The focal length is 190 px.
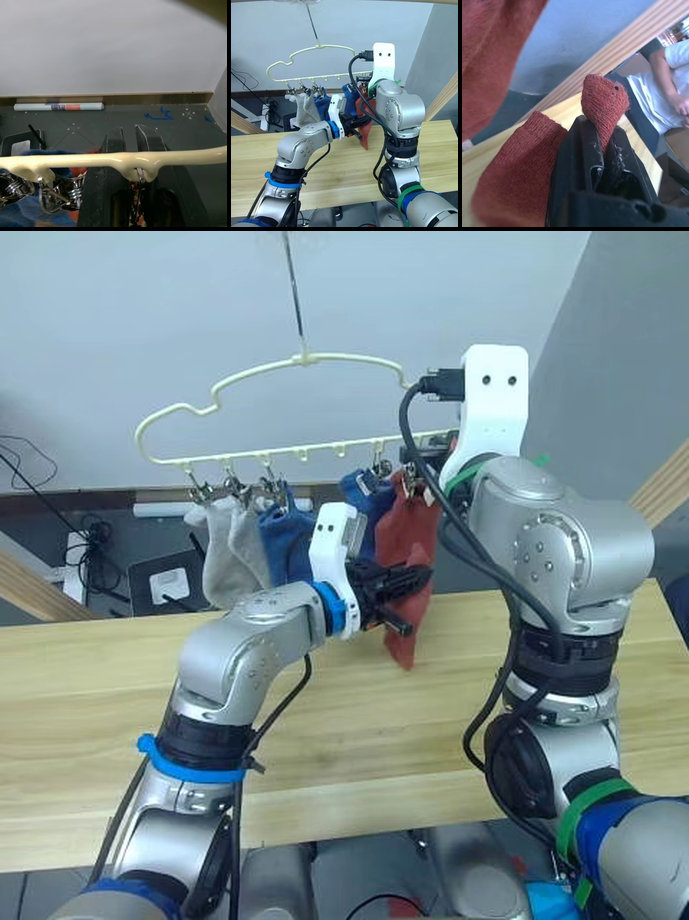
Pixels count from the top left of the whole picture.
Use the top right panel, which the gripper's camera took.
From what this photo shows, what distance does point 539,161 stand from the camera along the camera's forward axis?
91mm

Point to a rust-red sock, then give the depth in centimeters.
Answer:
(603,101), 7.7 centimeters

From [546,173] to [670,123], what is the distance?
3.127ft

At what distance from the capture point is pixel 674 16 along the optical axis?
29.6 centimetres

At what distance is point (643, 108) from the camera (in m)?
0.96

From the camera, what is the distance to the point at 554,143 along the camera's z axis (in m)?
0.09

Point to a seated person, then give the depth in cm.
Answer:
[677,90], 83.4 cm

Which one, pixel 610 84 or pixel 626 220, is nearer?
pixel 626 220

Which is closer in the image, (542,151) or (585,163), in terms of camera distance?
(585,163)

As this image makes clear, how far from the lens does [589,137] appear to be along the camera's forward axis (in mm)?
69

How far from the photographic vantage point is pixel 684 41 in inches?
31.68

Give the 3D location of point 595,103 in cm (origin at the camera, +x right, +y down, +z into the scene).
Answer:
(0.8, -0.4, 7.8)

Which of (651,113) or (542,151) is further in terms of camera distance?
(651,113)

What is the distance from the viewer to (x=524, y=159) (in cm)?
9.1

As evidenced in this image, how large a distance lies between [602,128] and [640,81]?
0.94m

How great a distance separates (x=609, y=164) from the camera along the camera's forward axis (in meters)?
0.07

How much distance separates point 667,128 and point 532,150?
3.227 ft

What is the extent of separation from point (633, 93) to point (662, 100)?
149mm

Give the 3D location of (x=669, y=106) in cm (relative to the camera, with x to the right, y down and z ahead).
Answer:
(43.8, -3.2, 86.6)
